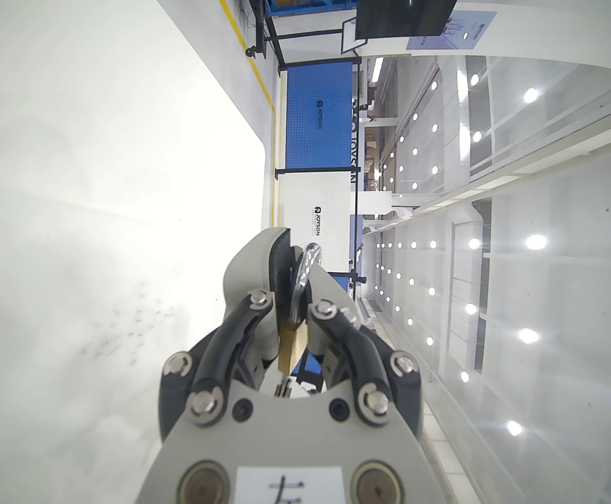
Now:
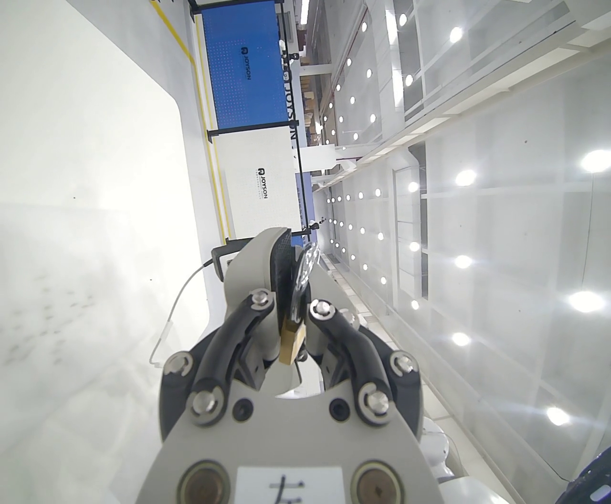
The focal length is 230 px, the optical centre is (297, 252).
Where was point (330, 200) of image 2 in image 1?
[380, 245]
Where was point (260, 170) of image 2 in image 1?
[317, 208]
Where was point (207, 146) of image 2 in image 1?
[273, 182]
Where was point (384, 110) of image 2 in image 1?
[448, 163]
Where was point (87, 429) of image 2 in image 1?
[137, 434]
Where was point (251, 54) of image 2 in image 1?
[325, 107]
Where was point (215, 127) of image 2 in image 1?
[282, 166]
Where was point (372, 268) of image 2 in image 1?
[417, 325]
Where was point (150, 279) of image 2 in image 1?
[216, 299]
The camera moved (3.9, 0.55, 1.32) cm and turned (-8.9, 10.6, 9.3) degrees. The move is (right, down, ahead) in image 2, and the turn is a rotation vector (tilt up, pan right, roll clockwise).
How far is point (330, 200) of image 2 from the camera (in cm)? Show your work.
Match in image 1: (380, 245)
Lens distortion: small
Without the rotation = (380, 245) rotated by (8.9, -10.6, -9.3) degrees = (331, 200)
Shift in x = 331 − 330 = 1 px, too small to triangulate
Depth by eye ≈ 729.8 cm
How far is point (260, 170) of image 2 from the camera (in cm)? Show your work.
Match in image 1: (317, 208)
Lens distortion: small
Without the rotation = (317, 208) rotated by (8.9, -10.6, -9.3) degrees = (264, 170)
Shift in x = 264 − 260 = 4 px, too small to triangulate
Depth by eye ≈ 288.4 cm
